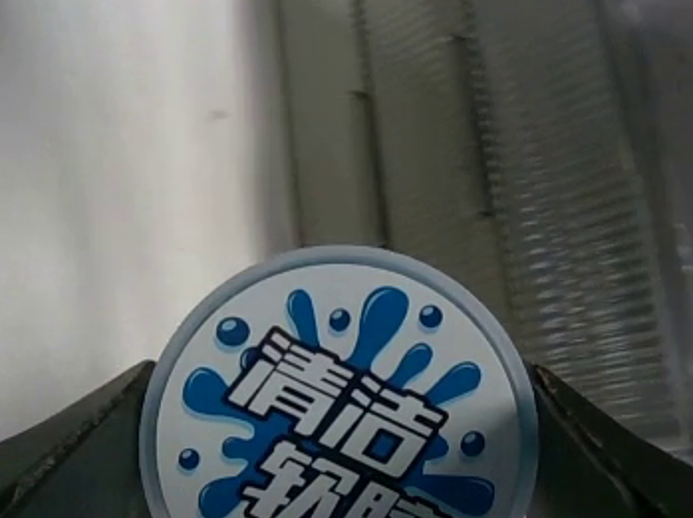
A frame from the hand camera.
Q1. Let me know the depth of the spot at pixel (92, 82).
1. 30 centimetres 2. 238 centimetres 3. 60 centimetres 4. 119 centimetres
A1. 1.

Q2. Let me know the depth of the spot at pixel (374, 338).
1. 59 centimetres 2. 20 centimetres 3. 12 centimetres 4. 35 centimetres
A2. 3.

Q3. Let me know the depth of the spot at pixel (580, 481).
1. 11 centimetres 2. 18 centimetres
A3. 1.

Q4. Let me know the depth of the spot at pixel (481, 338).
1. 5 centimetres 2. 54 centimetres 3. 25 centimetres 4. 12 centimetres
A4. 4.

Q5. Let me know the depth of the spot at pixel (175, 223).
1. 56 centimetres 2. 31 centimetres
A5. 2.

Q6. Let me know the depth of the small round roll at (336, 445).
1. 18 centimetres 2. 11 centimetres 3. 44 centimetres 4. 28 centimetres
A6. 2.

Q7. So how far is the spot at pixel (374, 338) from the spot at pixel (239, 237)?
1. 22 centimetres 2. 13 centimetres 3. 8 centimetres
A7. 1.

